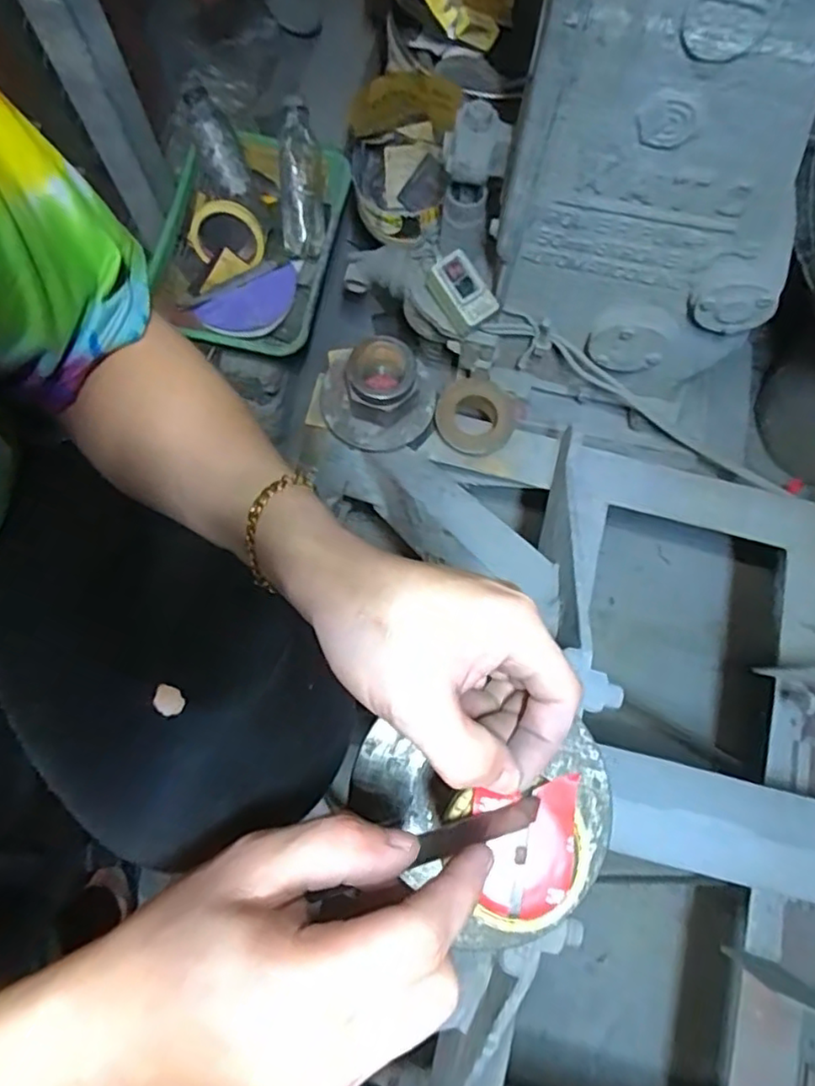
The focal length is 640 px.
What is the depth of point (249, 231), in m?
0.798
